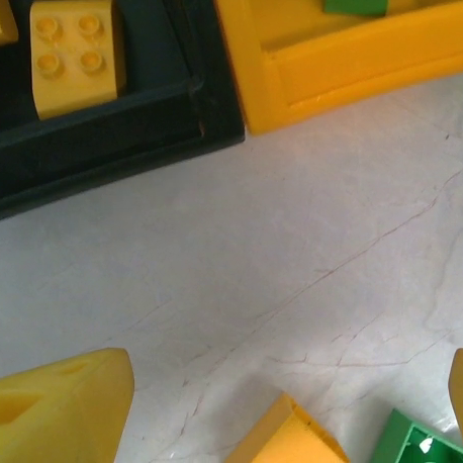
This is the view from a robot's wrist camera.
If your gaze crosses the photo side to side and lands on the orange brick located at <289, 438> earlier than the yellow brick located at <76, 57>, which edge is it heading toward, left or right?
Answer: left
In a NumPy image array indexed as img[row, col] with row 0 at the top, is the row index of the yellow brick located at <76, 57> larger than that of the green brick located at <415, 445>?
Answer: no
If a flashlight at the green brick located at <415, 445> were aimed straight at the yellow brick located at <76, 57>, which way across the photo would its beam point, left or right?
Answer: left
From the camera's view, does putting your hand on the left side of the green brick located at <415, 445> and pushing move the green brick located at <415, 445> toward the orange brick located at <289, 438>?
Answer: no
